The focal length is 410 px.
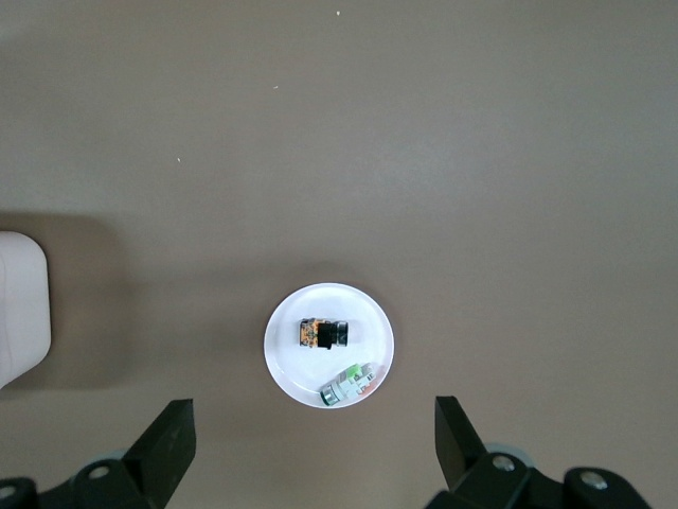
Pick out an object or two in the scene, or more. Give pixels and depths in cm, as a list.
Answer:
- plate (301, 365): 60.0 cm

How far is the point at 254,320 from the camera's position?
592mm

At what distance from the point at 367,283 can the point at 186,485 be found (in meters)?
0.41

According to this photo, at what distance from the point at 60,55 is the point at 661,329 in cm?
93.0

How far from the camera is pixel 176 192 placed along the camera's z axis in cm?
57.0

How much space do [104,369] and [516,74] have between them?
719 mm

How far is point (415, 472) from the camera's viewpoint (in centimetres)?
62.0

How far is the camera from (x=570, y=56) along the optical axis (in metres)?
0.55

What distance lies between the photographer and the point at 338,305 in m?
0.59

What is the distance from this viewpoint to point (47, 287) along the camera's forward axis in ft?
1.87

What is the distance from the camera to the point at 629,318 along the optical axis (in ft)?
1.95

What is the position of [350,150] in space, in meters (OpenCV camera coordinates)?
(0.012, -0.146, 0.565)

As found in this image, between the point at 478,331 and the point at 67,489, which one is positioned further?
the point at 478,331

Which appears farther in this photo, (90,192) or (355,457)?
(355,457)

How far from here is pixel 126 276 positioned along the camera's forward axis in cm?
58.2

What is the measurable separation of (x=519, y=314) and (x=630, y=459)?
0.29 metres

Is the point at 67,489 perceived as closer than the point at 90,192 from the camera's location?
Yes

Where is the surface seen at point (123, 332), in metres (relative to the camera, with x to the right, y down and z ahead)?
(-0.316, 0.111, 0.591)
